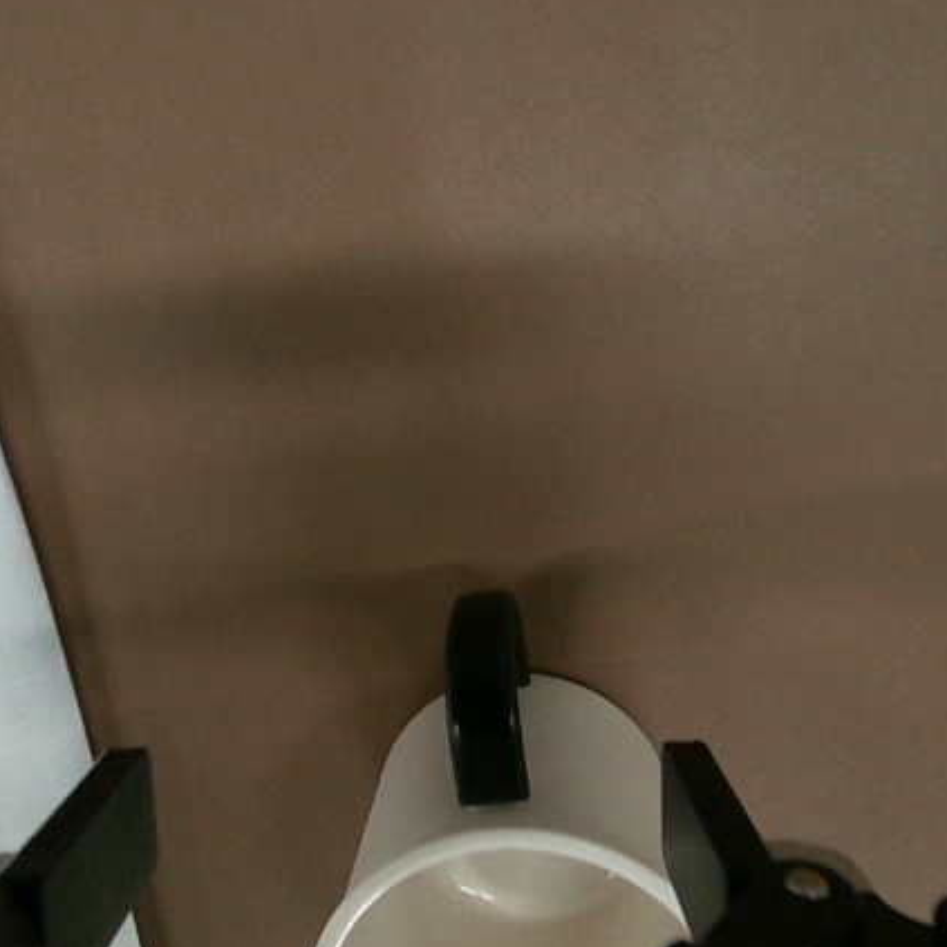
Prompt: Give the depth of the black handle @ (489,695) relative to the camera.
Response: 19.2 centimeters.

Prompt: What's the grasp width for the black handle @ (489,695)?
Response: 1.6 centimeters.

